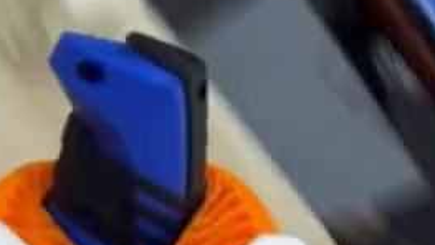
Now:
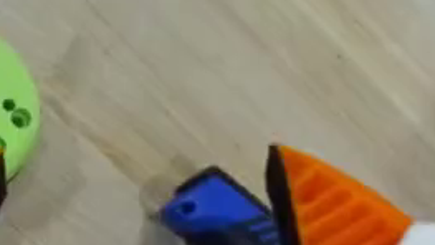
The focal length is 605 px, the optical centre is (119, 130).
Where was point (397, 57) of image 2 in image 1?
hidden
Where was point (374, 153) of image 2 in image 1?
out of view
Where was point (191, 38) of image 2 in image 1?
hidden
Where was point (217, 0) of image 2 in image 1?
hidden
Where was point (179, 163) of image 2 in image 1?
out of view
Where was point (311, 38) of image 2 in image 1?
hidden
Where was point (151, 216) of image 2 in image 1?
out of view
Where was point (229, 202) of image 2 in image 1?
out of view
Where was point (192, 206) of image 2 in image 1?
out of view
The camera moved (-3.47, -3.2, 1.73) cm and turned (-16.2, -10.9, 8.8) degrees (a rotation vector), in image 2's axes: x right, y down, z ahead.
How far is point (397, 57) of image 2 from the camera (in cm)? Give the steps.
In image 1: hidden, so can't triangulate
Depth by eye ≈ 44.7 cm
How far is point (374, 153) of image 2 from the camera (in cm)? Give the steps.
In image 1: out of view, so can't triangulate
Depth by eye ≈ 41.3 cm
